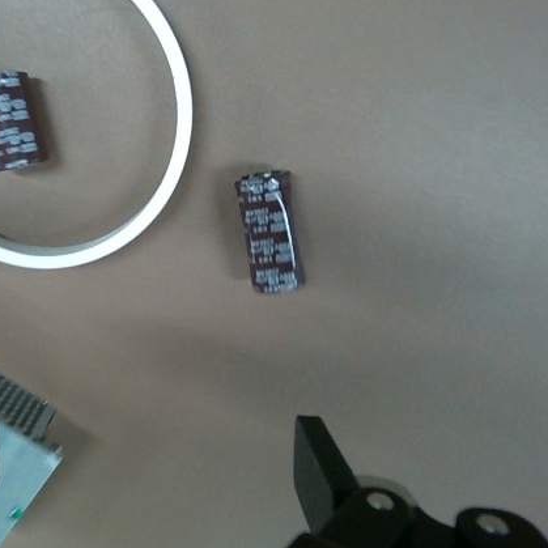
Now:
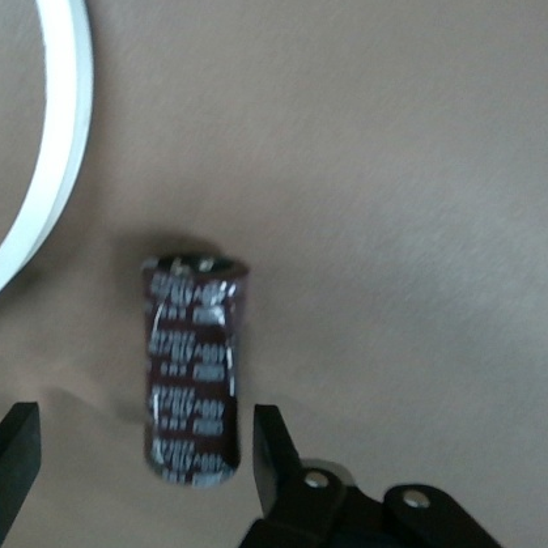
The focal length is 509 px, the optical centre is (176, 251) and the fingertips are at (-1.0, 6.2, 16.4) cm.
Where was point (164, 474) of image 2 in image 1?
[265, 289]
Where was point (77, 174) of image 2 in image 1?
[191, 139]
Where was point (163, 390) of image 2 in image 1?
[256, 242]
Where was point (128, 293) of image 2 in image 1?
[226, 201]
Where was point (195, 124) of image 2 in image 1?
[248, 102]
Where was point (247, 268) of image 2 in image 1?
[290, 172]
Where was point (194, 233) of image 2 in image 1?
[257, 161]
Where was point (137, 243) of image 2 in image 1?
[228, 172]
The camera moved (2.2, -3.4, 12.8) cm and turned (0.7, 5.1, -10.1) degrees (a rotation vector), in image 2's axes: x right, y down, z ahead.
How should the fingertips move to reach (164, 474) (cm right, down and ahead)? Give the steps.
Match in image 1: (265, 289)
Lens distortion: small
Corrected for the turn = (265, 289) rotated by (-0.7, -5.1, 10.1) degrees = (211, 306)
Shift in y = 306 - 474 = -168 px
Pixels from centre = 306 - 251 = 55 px
Depth = (focal length * move down - pixels from centre * move ahead) / shift = (509 * (-3.4) - 55 * 12.8) / (-168) = (-1730.6 - 704) / (-168) = -2434.6 / (-168) = 14.5 cm
Right of the camera = (x - centre x) * depth / focal length = (164 - 176) * 14.5 / 509 = -0.3 cm
Down from the camera = (y - centre y) * depth / focal length = (474 - 251) * 14.5 / 509 = 6.4 cm
From the fingertips = (right, down, depth) - fingertips = (-0.3, 6.4, 14.5) - (-1.0, 6.2, 16.4) = (0.7, 0.2, -1.9) cm
Would closing now pinch that exact spot? yes
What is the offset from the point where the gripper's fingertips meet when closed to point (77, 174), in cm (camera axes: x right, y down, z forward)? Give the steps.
Match in image 1: (191, 139)
Lens distortion: small
Corrected for the turn = (191, 139) rotated by (-0.7, -5.1, 10.1) degrees = (165, 146)
Shift in x = 165 - 77 = 88 px
Pixels from centre = 165 - 176 = -11 px
Depth = (focal length * move right - pixels from centre * move ahead) / shift = (509 * 2.2 - (-11) * 12.8) / 88 = (1119.8 - (-140.8)) / 88 = 1260.6 / 88 = 14.3 cm
Right of the camera = (x - centre x) * depth / focal length = (77 - 176) * 14.3 / 509 = -2.8 cm
Down from the camera = (y - centre y) * depth / focal length = (174 - 251) * 14.3 / 509 = -2.2 cm
From the fingertips = (right, down, depth) - fingertips = (-2.8, -2.2, 14.3) - (-1.0, 6.2, 16.4) = (-1.8, -8.4, -2.1) cm
Would closing now pinch that exact spot? no
